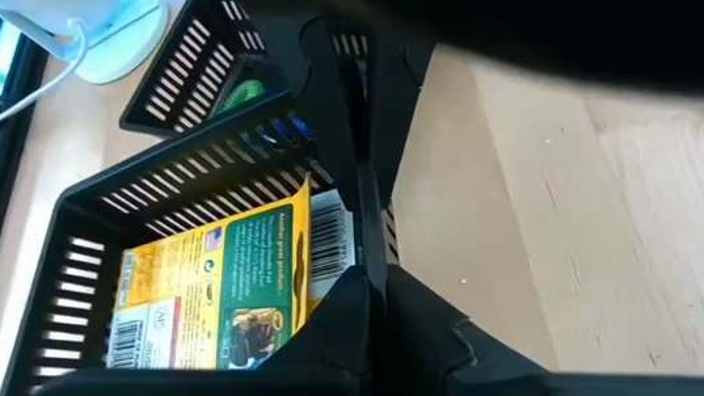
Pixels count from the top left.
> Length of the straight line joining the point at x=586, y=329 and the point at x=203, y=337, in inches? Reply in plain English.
About 6.3in apart.
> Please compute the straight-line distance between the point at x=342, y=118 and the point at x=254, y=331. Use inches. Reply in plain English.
Around 3.4in.
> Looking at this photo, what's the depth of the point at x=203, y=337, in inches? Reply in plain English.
Looks like 6.2in.
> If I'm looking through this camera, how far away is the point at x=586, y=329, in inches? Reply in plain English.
Estimated at 7.2in.
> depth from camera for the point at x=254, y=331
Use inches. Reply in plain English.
Somewhere near 5.9in.
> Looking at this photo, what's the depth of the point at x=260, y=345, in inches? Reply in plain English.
That's 5.7in.
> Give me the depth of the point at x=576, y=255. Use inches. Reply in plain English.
The camera is 7.7in from the point at x=576, y=255.
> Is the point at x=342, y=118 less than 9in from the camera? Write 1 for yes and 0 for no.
1
